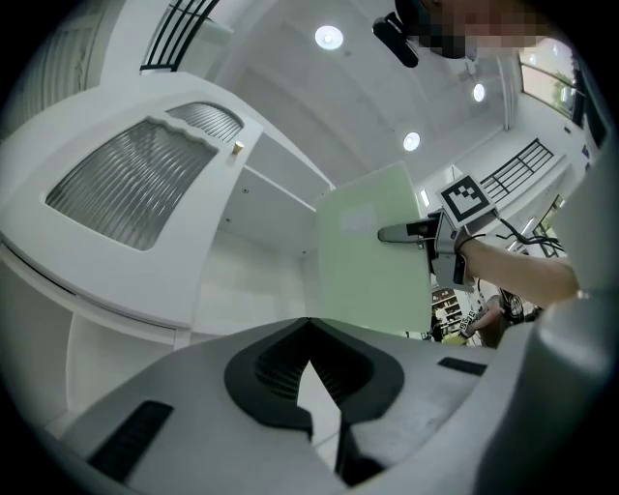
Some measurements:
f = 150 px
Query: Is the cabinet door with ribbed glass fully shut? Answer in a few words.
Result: No, it's open.
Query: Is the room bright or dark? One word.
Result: Bright
Query: Estimate depth: the board at (372, 260).
Result: 10.6 inches
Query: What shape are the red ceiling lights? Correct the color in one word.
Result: White
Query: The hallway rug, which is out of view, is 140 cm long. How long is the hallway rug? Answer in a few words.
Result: 140 cm long
